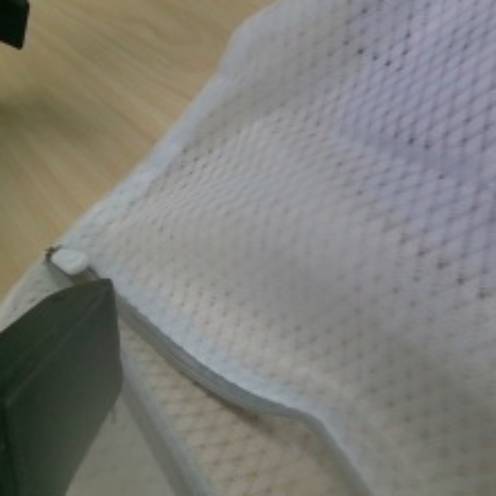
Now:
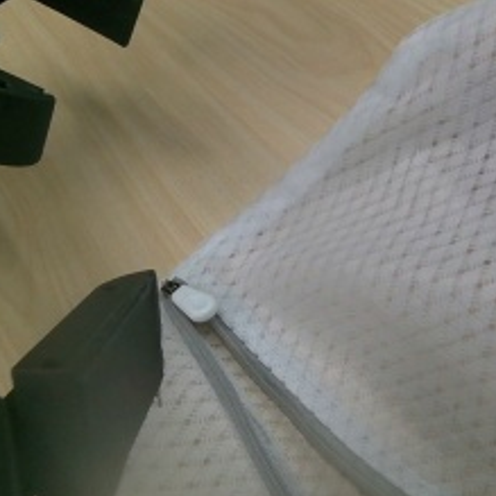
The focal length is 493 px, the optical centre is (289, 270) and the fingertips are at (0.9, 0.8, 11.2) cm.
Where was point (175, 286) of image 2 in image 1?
[56, 250]
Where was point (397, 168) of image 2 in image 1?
[240, 136]
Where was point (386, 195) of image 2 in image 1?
[231, 159]
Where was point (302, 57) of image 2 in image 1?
[173, 57]
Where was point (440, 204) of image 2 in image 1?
[275, 162]
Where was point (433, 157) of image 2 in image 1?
[267, 123]
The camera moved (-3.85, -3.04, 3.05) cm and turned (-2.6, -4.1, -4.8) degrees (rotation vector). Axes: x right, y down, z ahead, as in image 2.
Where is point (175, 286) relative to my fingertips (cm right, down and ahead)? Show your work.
Match in image 1: (56, 250)
Lens distortion: small
Corrected for the turn = (56, 250) rotated by (2.6, 4.1, 4.8) degrees = (100, 211)
Shift in x = 100 - 175 = -75 px
Pixels from centre = 100 - 289 = -189 px
Depth = (focal length · move right - pixels from centre · move ahead) / shift = (493 · (-3.85) - (-189) · 3.05) / (-75) = (-1898.05 - (-576.45)) / (-75) = -1321.6 / (-75) = 17.6 cm
Right of the camera = (x - centre x) · depth / focal length = (175 - 289) · 17.6 / 493 = -4.1 cm
Down from the camera = (y - centre y) · depth / focal length = (286 - 270) · 17.6 / 493 = 0.6 cm
From the fingertips = (right, down, depth) - fingertips = (-4.1, 0.6, 17.6) - (0.9, 0.8, 11.2) = (-5.0, -0.2, 6.4) cm
Would closing now pinch that exact spot? no
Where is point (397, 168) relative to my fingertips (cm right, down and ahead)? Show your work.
Match in image 1: (240, 136)
Lens distortion: small
Corrected for the turn = (240, 136) rotated by (2.6, 4.1, 4.8) degrees = (287, 110)
Shift in x = 287 - 397 = -110 px
Pixels from centre = 287 - 289 = -2 px
Depth = (focal length · move right - pixels from centre · move ahead) / shift = (493 · (-3.85) - (-2) · 3.05) / (-110) = (-1898.05 - (-6.1)) / (-110) = -1891.95 / (-110) = 17.2 cm
Right of the camera = (x - centre x) · depth / focal length = (397 - 289) · 17.2 / 493 = 3.8 cm
Down from the camera = (y - centre y) · depth / focal length = (168 - 270) · 17.2 / 493 = -3.6 cm
From the fingertips = (right, down, depth) - fingertips = (3.8, -3.6, 17.2) - (0.9, 0.8, 11.2) = (2.9, -4.4, 6.0) cm
Would closing now pinch that exact spot? no
